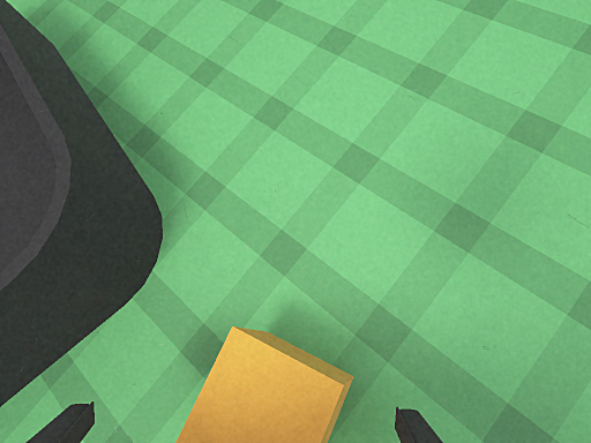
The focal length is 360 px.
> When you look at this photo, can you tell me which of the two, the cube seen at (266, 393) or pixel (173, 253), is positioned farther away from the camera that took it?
pixel (173, 253)
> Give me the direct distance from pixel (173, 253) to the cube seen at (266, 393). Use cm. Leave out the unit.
9.5
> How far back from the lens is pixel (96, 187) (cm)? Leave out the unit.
14.4
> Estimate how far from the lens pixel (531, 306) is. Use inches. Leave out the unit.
5.4
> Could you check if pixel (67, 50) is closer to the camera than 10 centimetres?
no
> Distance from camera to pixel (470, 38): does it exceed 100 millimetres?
yes
